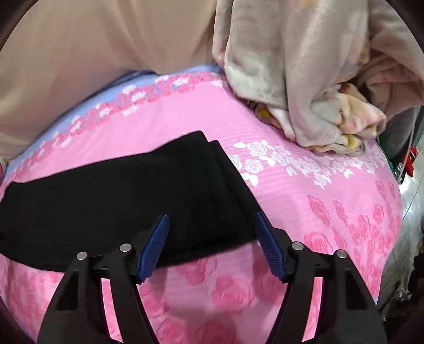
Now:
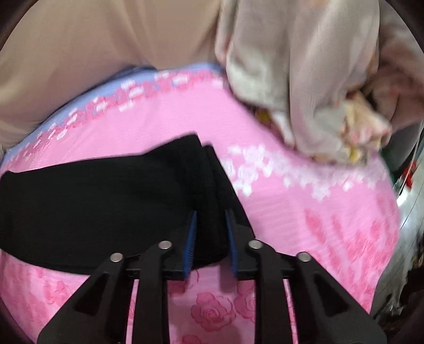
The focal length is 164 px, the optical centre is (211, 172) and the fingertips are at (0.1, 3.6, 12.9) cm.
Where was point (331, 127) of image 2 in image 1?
[327, 118]
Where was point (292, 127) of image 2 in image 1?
[291, 121]
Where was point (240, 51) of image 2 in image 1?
[237, 52]
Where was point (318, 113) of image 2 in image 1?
[314, 107]
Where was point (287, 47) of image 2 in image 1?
[282, 46]
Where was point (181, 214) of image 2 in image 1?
[190, 207]
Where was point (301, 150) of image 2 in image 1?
[301, 142]
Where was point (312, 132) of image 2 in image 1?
[310, 125]
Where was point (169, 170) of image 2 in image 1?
[176, 166]
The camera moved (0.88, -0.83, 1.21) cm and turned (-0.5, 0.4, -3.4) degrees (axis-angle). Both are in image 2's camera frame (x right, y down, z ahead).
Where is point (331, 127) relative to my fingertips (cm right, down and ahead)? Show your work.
In image 1: (327, 118)
Lens distortion: too large to triangulate
Estimated depth ~ 17.5 cm
Right of the camera ~ 16.6 cm
Down from the camera ~ -6.3 cm
Offset = (right, down, depth) - fingertips = (16.6, -6.3, 17.5) - (0.1, 3.6, 12.9) = (16.5, -9.9, 4.6) cm
Is that point where the fingertips would close? no
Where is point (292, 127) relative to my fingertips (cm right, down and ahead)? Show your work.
In image 1: (291, 121)
Lens distortion: too large to triangulate
Estimated depth ~ 20.1 cm
Right of the camera ~ 11.3 cm
Down from the camera ~ -6.2 cm
Offset = (right, down, depth) - fingertips = (11.3, -6.2, 20.1) - (0.1, 3.6, 12.9) = (11.2, -9.8, 7.2) cm
Is that point where the fingertips would close? no
